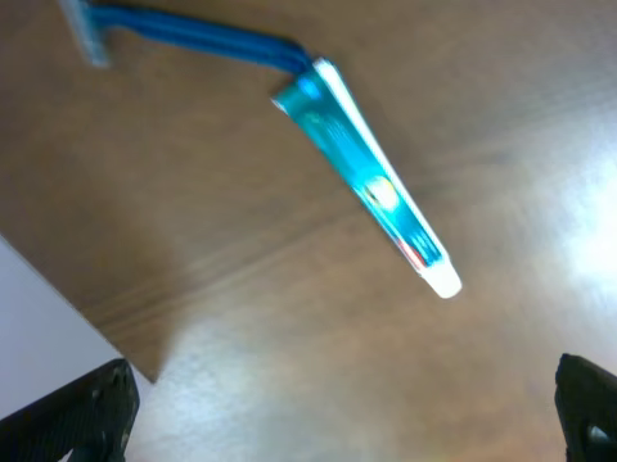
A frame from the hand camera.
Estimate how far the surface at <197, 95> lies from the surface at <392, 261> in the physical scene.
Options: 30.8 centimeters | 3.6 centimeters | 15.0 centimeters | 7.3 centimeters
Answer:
15.0 centimeters
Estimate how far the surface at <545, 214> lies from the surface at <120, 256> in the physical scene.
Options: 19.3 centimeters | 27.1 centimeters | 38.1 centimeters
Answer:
27.1 centimeters
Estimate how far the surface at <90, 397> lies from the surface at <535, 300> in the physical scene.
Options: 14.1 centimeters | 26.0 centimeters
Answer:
26.0 centimeters
